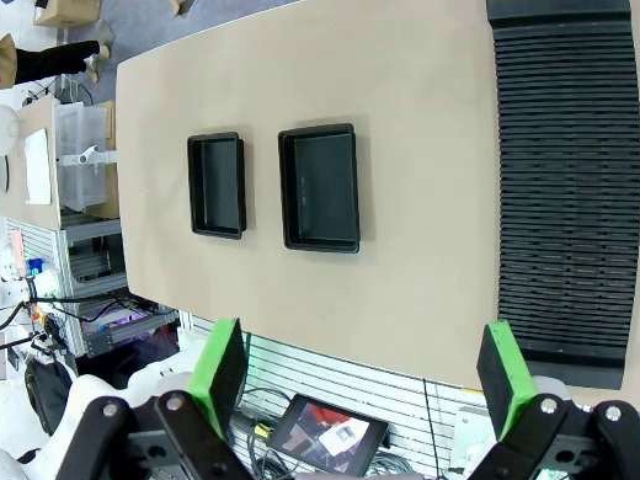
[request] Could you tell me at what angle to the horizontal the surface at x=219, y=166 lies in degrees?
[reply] 0
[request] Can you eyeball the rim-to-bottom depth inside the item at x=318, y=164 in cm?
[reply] 2.8
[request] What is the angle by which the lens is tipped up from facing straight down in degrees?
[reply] 37
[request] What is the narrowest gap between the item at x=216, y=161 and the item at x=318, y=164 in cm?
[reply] 9.0
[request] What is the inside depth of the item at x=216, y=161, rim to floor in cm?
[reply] 2.7
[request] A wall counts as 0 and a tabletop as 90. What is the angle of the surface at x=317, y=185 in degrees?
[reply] 89
